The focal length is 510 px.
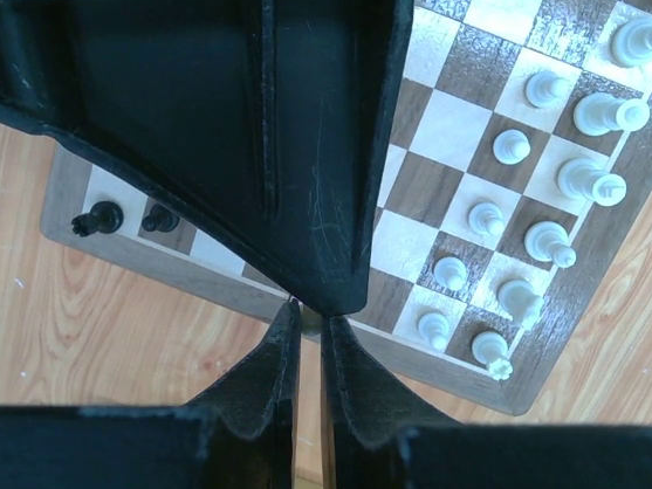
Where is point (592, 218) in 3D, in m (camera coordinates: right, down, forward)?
(0.130, -0.013, 0.248)

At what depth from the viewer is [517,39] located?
0.232 meters

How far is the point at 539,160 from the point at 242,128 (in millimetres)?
187

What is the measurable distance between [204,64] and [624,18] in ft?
0.707

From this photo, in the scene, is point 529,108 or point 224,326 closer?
point 529,108

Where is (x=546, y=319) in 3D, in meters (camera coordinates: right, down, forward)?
(0.114, 0.039, 0.263)

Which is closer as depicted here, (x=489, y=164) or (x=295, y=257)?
(x=295, y=257)

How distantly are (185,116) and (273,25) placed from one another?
2.5 centimetres

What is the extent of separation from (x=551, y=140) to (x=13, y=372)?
35.2cm

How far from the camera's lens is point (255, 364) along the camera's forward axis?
0.096 m

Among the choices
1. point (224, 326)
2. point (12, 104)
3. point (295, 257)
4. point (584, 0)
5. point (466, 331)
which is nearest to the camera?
point (12, 104)

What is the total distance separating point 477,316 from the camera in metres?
0.265

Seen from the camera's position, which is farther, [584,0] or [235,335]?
[235,335]

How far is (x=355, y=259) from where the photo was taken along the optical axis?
123 mm

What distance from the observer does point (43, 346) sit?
1.053 ft

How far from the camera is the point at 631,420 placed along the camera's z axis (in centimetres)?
29.8

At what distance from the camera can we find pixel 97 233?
0.272 meters

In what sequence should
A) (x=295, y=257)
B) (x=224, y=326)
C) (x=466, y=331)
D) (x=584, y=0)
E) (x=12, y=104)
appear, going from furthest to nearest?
(x=224, y=326), (x=466, y=331), (x=584, y=0), (x=295, y=257), (x=12, y=104)

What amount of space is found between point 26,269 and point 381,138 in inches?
11.33

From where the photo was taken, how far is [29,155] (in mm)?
291

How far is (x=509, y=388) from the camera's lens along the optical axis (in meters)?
0.273

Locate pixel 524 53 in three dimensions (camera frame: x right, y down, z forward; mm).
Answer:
(91, -87, 233)

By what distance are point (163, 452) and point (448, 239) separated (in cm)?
23.6
